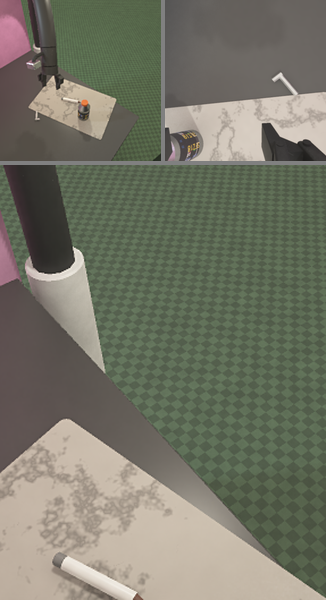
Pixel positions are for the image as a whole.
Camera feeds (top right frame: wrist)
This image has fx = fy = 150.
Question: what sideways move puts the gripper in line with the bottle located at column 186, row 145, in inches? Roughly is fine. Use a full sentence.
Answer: Measured left/right from the fingertips, the bottle located at column 186, row 145 sits 3 in to the left.

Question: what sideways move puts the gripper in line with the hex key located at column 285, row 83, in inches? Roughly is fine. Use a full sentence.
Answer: Measured left/right from the fingertips, the hex key located at column 285, row 83 sits 4 in to the right.

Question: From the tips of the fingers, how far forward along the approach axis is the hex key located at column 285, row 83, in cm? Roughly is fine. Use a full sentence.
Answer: For the fingertips to be even with the hex key located at column 285, row 83, the arm must advance 16 cm.

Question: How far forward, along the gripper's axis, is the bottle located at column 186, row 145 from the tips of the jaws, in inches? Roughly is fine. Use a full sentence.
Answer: The axial distance from the jaws to the bottle located at column 186, row 145 is 5 in.

